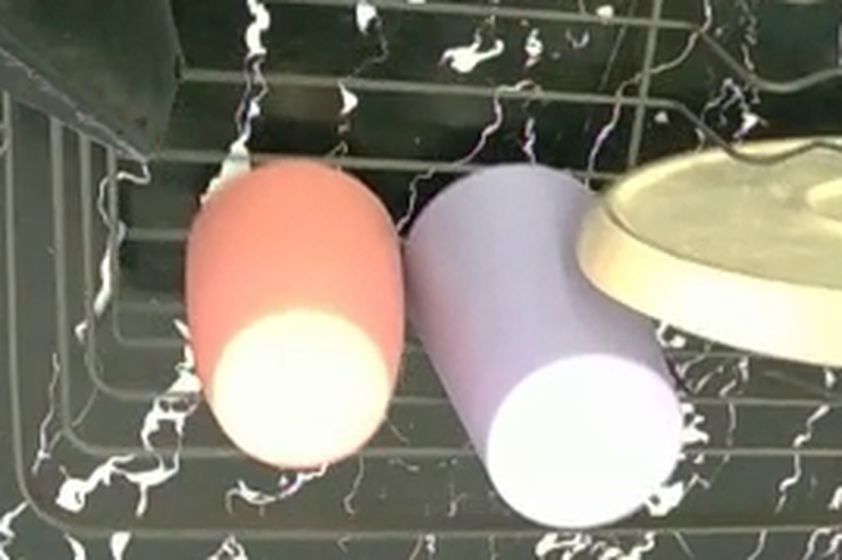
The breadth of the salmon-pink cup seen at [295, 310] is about 7.0 centimeters.
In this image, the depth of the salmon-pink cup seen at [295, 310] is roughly 35.9 centimeters.
